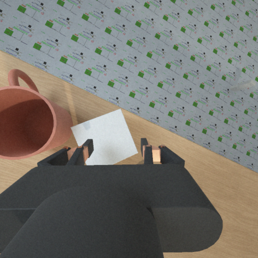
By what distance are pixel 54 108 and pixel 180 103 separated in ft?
4.44

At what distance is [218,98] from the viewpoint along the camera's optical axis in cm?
145.1

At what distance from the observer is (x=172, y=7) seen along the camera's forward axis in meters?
1.34

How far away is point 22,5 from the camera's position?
3.448 feet

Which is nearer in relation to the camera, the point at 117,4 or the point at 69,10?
the point at 69,10

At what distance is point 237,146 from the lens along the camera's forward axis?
1500mm

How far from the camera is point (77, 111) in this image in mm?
262

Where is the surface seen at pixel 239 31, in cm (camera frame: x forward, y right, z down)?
(152.6, 127.3, -113.0)

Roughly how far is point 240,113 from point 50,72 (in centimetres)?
198.8

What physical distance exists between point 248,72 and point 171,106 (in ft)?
3.56

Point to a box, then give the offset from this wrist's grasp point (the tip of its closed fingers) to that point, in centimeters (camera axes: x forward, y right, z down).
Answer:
(106, 138), offset (2.6, -1.8, -0.6)

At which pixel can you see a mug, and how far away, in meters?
(29,120), 0.241 meters

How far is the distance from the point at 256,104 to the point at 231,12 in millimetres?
1094

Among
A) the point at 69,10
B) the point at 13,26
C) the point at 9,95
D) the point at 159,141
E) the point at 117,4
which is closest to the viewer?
the point at 9,95

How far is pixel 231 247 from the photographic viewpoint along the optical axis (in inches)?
13.35

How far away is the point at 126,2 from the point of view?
1238 mm

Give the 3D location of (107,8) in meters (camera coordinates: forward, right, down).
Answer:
(1.198, -0.194, -1.092)

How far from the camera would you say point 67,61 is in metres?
1.12

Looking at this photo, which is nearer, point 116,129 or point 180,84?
point 116,129
